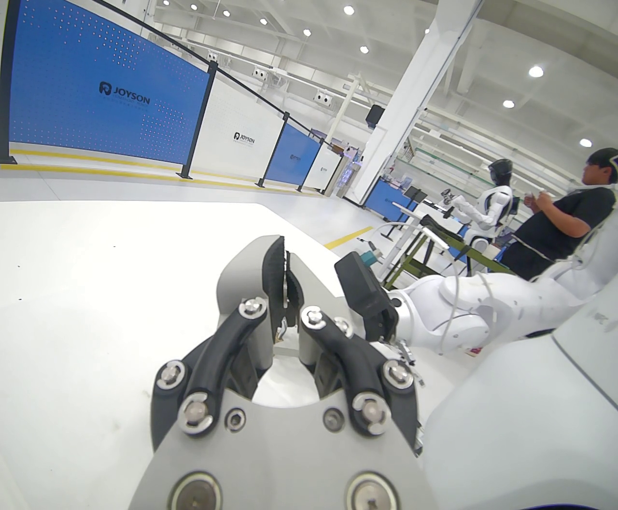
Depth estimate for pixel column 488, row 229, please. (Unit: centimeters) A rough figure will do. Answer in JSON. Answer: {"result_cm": 196}
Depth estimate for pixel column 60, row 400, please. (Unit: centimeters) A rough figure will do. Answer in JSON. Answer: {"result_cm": 18}
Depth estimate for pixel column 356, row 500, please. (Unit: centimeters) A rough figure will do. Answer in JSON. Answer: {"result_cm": 5}
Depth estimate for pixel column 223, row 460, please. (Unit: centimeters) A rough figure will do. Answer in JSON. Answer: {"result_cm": 6}
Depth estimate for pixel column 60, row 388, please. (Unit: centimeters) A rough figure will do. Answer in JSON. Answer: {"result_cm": 19}
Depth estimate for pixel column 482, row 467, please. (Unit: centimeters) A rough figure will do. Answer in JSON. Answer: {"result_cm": 26}
